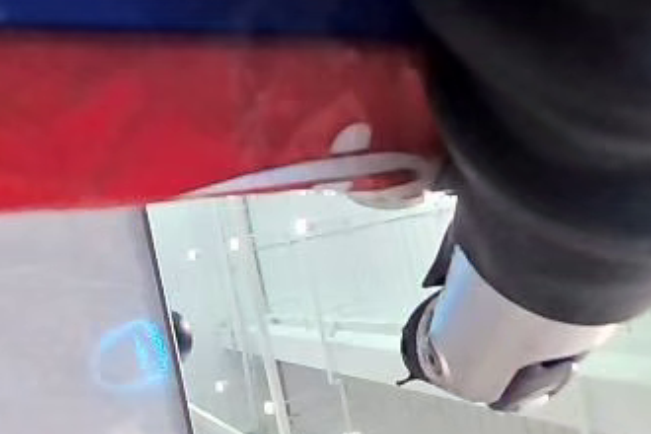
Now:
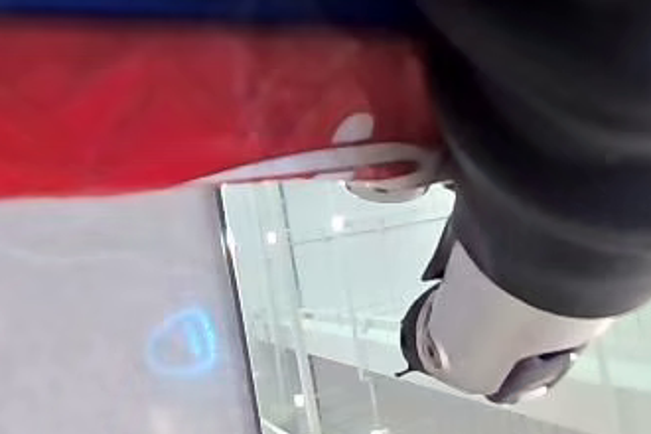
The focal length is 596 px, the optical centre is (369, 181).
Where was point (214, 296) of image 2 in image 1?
[144, 315]
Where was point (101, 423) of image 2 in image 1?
out of view
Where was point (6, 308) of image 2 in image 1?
out of view
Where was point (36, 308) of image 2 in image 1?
out of view
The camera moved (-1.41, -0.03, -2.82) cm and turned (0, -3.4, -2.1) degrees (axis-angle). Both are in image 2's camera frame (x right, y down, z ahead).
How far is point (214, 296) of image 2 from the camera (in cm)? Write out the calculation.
Match in image 1: (144, 315)
Lens distortion: small
Corrected for the turn = (144, 315) rotated by (0, 3.4, 2.1) degrees = (179, 305)
Parallax in x = 179 - 214 = -35 px
Pixels from centre = 179 - 369 = -190 px
Depth = (focal length * move right - pixels from centre * move ahead) / parallax = (596 * (-1.41) - (-190) * (-2.82)) / (-35) = (-840.36 - 535.8) / (-35) = -1376.16 / (-35) = 39.3 cm
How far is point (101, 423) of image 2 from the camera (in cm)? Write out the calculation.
Match in image 1: out of view, so can't triangulate
Estimated depth ≈ 35.9 cm
